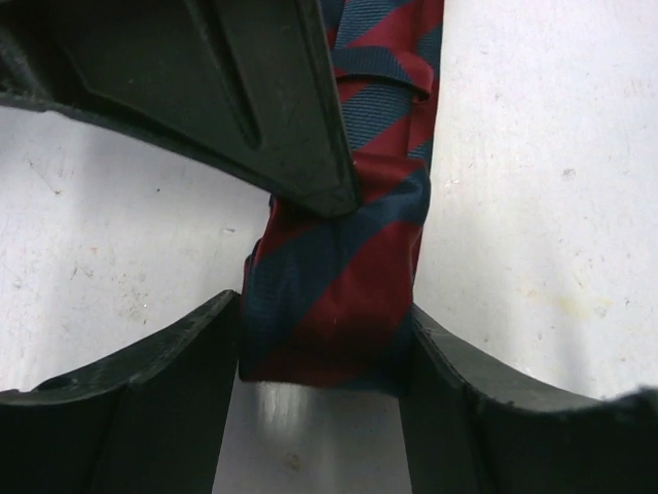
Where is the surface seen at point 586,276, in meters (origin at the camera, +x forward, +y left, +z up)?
(0.158, -0.092, -0.011)

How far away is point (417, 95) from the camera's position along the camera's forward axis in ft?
0.42

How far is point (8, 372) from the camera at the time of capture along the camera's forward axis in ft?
0.48

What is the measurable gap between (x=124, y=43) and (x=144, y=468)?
0.09 m

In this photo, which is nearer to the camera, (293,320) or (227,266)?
(293,320)

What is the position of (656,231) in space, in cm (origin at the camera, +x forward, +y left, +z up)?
(16.4, -12.2, 0.6)

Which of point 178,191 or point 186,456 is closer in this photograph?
point 186,456

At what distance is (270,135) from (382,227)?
35 millimetres

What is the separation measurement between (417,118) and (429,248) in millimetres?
51

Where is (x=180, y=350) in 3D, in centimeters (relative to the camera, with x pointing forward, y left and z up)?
(9.3, 3.1, -2.2)

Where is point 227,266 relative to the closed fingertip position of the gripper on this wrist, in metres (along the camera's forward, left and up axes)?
(0.010, 0.031, 0.012)

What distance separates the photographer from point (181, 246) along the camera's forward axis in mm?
162

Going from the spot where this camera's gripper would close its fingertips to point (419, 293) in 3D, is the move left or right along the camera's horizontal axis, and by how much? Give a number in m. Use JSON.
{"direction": "right", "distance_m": 0.037}

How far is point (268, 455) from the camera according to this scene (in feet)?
0.46

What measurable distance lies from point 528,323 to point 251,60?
12.2 cm

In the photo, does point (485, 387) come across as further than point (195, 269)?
No

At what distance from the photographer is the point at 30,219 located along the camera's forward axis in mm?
165

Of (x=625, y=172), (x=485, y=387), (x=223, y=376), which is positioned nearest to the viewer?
(x=485, y=387)

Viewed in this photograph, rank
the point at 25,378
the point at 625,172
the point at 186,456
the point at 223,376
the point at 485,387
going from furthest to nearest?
the point at 625,172, the point at 25,378, the point at 223,376, the point at 186,456, the point at 485,387

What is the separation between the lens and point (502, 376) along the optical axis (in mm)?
80

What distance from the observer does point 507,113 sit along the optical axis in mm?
181

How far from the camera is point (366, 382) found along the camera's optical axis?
111 mm

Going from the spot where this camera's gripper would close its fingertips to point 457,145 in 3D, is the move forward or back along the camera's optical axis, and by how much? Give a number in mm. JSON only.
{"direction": "forward", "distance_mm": 27}

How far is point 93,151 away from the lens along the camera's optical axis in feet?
0.57

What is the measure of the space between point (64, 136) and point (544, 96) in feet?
0.64

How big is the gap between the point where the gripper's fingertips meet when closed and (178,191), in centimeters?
6.8

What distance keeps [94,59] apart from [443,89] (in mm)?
135
